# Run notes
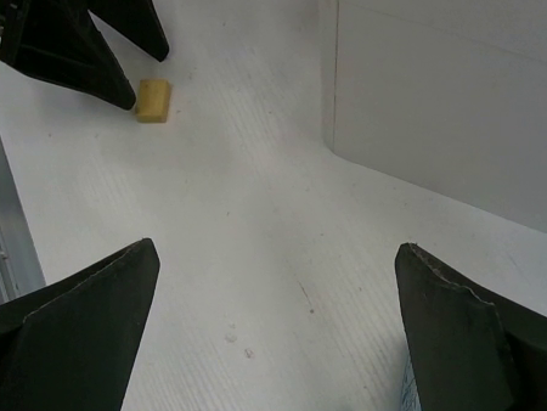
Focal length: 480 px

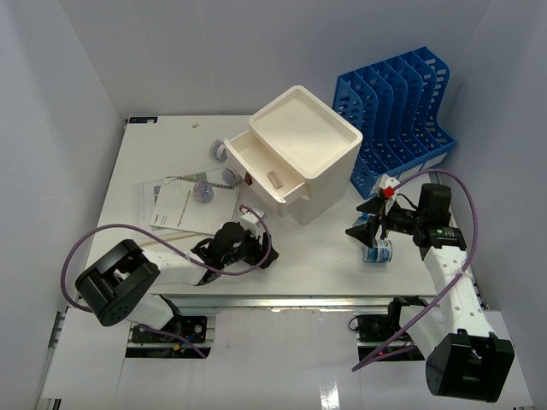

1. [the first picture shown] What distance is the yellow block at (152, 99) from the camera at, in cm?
About 36.7 centimeters
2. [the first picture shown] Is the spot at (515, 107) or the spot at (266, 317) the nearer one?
The spot at (515, 107)
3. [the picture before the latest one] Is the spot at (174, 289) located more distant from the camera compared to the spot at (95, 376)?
Yes
